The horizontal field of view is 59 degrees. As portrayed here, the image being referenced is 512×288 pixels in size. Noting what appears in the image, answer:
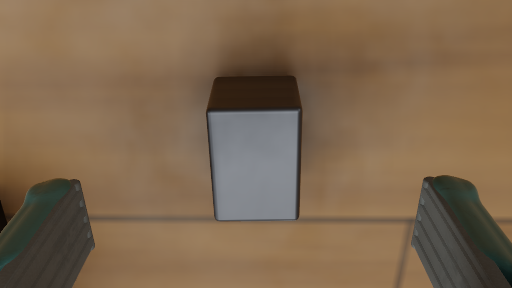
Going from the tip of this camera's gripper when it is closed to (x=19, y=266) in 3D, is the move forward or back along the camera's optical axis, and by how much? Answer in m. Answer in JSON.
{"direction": "back", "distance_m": 0.036}

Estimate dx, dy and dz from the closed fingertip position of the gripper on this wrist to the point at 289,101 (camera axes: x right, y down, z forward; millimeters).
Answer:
(12, -33, 7)

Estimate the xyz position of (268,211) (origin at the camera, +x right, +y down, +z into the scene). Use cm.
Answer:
(0.4, 2.3, 15.7)

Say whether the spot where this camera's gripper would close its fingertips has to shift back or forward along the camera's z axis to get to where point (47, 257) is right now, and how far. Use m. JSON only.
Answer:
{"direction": "back", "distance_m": 0.024}

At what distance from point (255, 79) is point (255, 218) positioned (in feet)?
0.159

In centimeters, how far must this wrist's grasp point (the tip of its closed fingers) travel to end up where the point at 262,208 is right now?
2.2

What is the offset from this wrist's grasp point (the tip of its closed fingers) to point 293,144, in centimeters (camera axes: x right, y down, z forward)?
(1.3, -1.9, 0.9)

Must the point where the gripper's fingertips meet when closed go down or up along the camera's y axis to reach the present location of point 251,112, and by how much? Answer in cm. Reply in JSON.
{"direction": "up", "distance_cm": 2.9}

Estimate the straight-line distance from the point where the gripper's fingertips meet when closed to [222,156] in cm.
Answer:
2.2

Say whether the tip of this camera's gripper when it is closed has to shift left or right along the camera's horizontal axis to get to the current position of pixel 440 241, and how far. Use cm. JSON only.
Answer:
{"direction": "right", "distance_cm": 4.8}

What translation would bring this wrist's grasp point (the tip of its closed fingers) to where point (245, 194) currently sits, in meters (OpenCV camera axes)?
(-0.002, -0.003, 0.018)

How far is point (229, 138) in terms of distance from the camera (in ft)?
0.470

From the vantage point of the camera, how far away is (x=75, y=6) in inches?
6.05

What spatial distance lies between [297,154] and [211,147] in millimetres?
28

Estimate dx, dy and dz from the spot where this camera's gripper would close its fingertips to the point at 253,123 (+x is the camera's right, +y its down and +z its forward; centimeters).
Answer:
(0.1, -2.6, 0.6)

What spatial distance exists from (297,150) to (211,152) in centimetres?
2.8

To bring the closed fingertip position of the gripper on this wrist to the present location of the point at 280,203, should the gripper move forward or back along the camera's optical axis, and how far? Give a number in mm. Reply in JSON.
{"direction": "forward", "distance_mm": 20}

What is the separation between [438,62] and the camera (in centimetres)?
16.2

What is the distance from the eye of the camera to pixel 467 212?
0.366 ft

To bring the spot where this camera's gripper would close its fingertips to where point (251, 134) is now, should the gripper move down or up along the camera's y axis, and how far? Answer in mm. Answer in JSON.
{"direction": "up", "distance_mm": 23}
